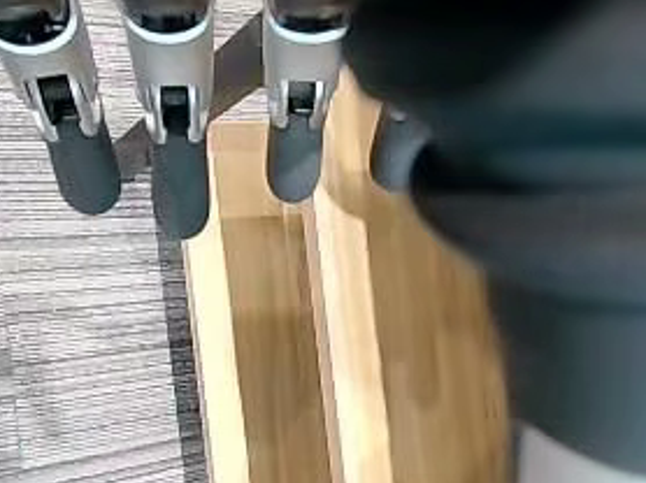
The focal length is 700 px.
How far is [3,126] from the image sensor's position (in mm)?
547

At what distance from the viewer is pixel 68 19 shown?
125mm

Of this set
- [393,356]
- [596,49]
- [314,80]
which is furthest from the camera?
[393,356]

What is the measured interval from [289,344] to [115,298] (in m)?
0.158

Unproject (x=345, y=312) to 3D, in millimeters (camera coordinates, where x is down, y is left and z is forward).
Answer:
(37, -11, 368)

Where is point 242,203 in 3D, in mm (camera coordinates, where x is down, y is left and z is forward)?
(-30, 63, 551)

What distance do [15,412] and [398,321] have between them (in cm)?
33.1

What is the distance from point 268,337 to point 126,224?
166 millimetres

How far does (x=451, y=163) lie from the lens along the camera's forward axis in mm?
63

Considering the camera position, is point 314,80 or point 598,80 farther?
point 314,80

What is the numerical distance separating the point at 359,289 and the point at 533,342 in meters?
0.305

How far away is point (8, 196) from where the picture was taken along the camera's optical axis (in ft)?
1.775

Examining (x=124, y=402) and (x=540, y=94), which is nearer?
(x=540, y=94)

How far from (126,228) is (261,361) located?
17.2 centimetres

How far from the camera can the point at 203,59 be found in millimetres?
143

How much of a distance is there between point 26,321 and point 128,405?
11.4 centimetres

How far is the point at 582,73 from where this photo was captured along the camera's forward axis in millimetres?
52

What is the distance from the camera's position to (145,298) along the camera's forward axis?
60.1 centimetres

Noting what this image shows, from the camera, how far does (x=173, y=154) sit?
16.0cm

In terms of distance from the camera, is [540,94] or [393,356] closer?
[540,94]

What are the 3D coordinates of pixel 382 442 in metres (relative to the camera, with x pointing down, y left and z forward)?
(0.105, -0.031, 0.368)

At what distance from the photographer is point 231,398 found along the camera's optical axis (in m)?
0.527

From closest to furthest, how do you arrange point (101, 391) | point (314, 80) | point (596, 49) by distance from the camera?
point (596, 49) → point (314, 80) → point (101, 391)
